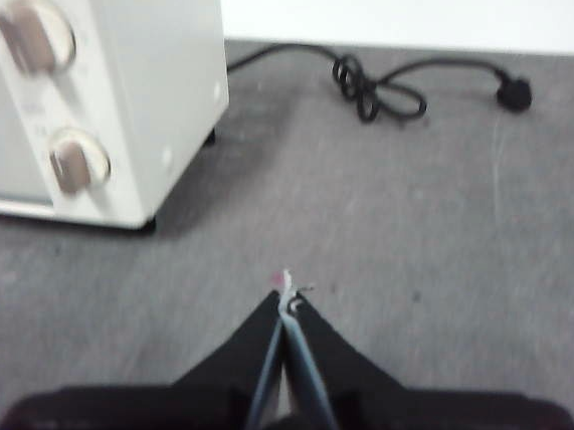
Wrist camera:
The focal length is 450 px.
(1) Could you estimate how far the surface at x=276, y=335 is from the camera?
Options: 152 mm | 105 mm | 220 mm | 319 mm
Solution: 105 mm
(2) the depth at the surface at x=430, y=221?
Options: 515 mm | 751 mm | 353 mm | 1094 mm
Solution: 353 mm
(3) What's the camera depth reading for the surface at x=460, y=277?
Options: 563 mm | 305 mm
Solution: 305 mm
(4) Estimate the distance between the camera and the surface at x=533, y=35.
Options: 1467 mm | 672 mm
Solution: 672 mm
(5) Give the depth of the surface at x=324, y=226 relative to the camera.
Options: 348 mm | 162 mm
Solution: 348 mm
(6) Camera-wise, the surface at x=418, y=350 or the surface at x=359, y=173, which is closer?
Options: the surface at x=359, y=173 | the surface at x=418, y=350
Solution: the surface at x=418, y=350
